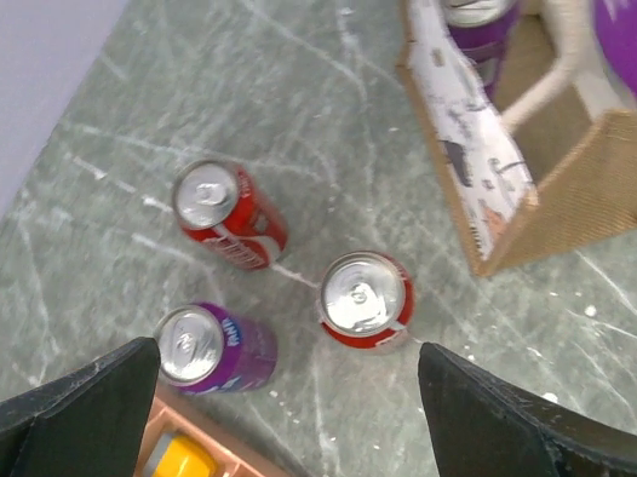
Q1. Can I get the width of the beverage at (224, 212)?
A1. About 56 mm.

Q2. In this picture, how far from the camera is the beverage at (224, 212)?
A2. About 335 mm.

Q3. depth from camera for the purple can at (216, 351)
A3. About 317 mm.

